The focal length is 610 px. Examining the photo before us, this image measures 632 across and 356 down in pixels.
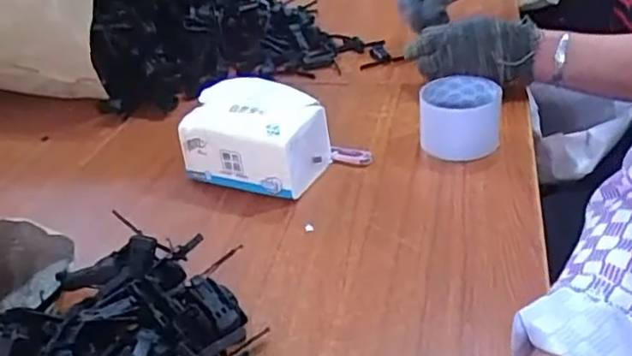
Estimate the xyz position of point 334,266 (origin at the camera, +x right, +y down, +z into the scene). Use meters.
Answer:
(0.016, 0.076, 0.523)

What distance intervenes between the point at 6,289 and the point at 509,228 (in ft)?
1.44

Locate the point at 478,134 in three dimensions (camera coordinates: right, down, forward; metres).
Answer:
(0.168, -0.045, 0.633)

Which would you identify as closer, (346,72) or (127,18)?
(127,18)

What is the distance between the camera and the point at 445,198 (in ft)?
1.94

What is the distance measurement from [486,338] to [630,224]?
15.4cm

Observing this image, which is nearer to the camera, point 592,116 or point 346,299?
point 346,299

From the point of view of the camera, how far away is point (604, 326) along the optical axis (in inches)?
11.11

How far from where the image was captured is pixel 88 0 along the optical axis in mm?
732

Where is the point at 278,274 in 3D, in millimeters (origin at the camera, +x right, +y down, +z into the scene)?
(-32, 82, 522)

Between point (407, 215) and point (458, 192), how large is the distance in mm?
59

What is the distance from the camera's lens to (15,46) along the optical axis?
0.77 m

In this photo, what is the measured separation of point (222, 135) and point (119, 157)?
22.6cm

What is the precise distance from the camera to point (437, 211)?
57.5 cm

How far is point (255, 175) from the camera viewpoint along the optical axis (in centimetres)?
60.6

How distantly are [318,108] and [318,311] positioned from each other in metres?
0.23

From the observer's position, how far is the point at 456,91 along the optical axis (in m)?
0.68

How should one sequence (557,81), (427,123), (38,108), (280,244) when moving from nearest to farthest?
(280,244)
(427,123)
(557,81)
(38,108)

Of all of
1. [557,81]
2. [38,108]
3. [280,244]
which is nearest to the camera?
[280,244]

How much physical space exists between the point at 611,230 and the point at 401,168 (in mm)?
326

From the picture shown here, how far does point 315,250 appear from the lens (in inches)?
21.46

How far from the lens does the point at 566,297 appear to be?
30.1 cm

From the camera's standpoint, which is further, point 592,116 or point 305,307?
point 592,116
